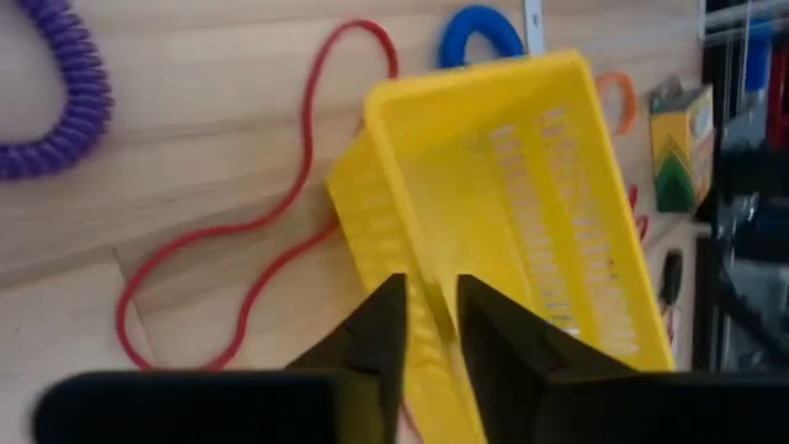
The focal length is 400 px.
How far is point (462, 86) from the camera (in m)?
0.114
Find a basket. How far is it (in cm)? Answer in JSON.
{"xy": [477, 190], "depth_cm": 18.7}
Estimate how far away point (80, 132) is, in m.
0.105
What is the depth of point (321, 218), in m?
0.155
